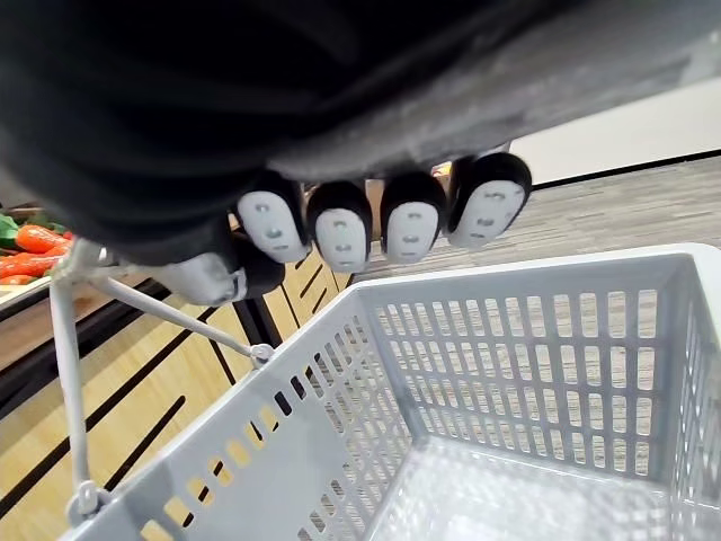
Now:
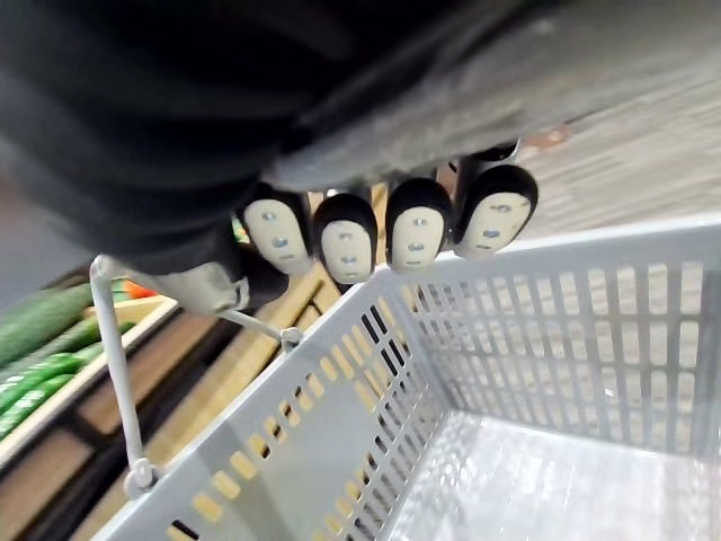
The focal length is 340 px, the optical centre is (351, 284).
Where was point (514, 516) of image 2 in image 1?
out of view
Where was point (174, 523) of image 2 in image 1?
out of view
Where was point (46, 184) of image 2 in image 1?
on the gripper
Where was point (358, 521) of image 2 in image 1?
out of view
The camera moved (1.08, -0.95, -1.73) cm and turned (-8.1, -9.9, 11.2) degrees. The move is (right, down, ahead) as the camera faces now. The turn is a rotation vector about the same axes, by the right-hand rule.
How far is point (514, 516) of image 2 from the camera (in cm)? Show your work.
In image 1: out of view, so can't triangulate
Depth by eye ≈ 26.2 cm
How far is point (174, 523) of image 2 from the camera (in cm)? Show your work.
In image 1: out of view, so can't triangulate
Depth by eye ≈ 17.8 cm
